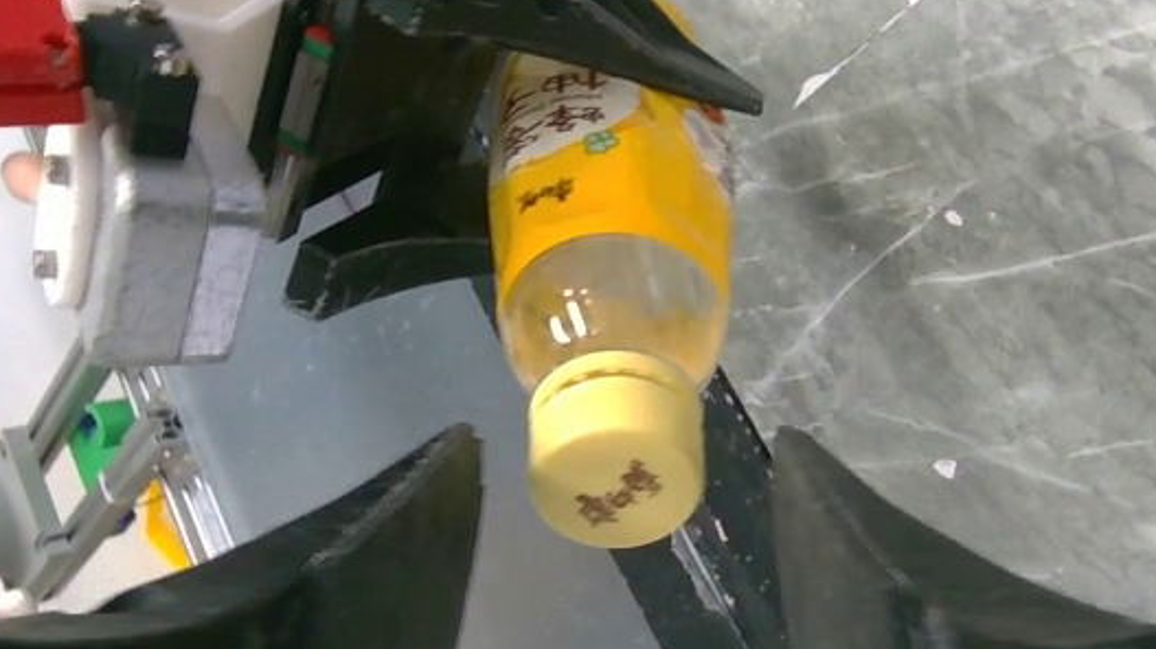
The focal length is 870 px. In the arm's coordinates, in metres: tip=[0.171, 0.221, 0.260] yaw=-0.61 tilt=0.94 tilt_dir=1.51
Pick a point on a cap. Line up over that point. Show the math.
Cap: at (613, 415)
Where the gripper would land: (625, 440)
Offset right in the picture ≈ 0.004 m
Offset up in the picture ≈ 0.006 m
Picture right, in the arm's axes = (cos(yaw), sin(yaw)) = (cos(-0.61), sin(-0.61)) = (0.820, -0.573)
Picture up, in the arm's axes = (-sin(yaw), cos(yaw)) = (0.573, 0.820)
Move = offset right × picture right + offset up × picture up = 0.004 × (0.820, -0.573) + 0.006 × (0.573, 0.820) = (0.007, 0.003) m
Goal = tip + move = (0.171, 0.221) + (0.007, 0.003) = (0.178, 0.224) m
Length of the move = √(0.007² + 0.003²) = 0.008 m
Lined up before the move (within 0.02 m)? 0.008 < 0.02, so yes
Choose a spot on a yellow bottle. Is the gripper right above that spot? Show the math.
Yellow bottle: at (608, 172)
Where the gripper would land: (625, 440)
Offset right in the picture ≈ -0.029 m
Offset up in the picture ≈ 0.049 m
Picture right, in the arm's axes = (cos(yaw), sin(yaw)) = (cos(-0.61), sin(-0.61)) = (0.820, -0.573)
Picture up, in the arm's axes = (-sin(yaw), cos(yaw)) = (0.573, 0.820)
Move = offset right × picture right + offset up × picture up = -0.029 × (0.820, -0.573) + 0.049 × (0.573, 0.820) = (0.004, 0.057) m
Goal = tip + move = (0.171, 0.221) + (0.004, 0.057) = (0.175, 0.278) m
Length of the move = √(0.004² + 0.057²) = 0.057 m
Lined up (within 0.02 m)? 0.057 ≥ 0.02, so no
